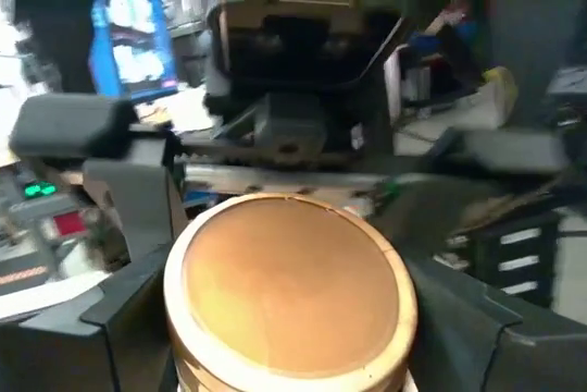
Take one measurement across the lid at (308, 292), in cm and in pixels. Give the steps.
True size ≈ 5.5 cm
Edge pixels: (165, 292), (412, 292)
Size in pixels = 412 − 165 = 247 px
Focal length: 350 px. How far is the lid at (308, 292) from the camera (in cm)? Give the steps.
Depth = focal length × true size ÷ size in pixels = 350 × 5.5 ÷ 247 = 7.8 cm
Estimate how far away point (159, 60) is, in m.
1.264
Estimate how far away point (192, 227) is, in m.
0.092
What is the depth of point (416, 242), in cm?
11.5
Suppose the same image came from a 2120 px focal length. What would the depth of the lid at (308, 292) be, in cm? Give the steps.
Depth = focal length × true size ÷ size in pixels = 2120 × 5.5 ÷ 247 = 47.2 cm
